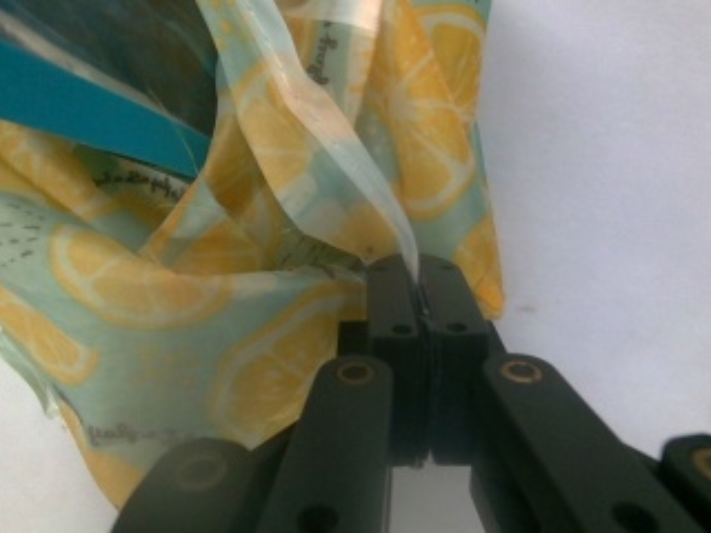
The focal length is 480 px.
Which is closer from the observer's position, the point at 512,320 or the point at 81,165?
the point at 81,165

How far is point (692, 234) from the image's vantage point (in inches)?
6.37

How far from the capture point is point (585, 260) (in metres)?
0.17

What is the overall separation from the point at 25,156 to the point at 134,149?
24 mm

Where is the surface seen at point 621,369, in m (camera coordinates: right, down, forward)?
(0.092, 0.036, 0.164)

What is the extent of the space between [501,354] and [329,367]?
2.7 centimetres

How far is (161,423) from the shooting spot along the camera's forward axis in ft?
0.33

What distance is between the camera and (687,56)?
0.17 metres

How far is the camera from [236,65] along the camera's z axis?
0.11 m

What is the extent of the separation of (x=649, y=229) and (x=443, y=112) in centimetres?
9.4

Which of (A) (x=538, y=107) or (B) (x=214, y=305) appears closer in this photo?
(B) (x=214, y=305)

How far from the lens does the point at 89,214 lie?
0.12 meters

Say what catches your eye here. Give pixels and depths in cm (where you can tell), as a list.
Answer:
- bag [232,256]: 13.2 cm
- blue packet [21,76]

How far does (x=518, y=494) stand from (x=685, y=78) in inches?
6.69

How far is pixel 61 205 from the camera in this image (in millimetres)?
114

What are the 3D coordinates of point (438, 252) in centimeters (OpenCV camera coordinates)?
(2.4, -0.4, 13.5)

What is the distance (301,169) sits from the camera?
108mm

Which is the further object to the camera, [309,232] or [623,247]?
[623,247]
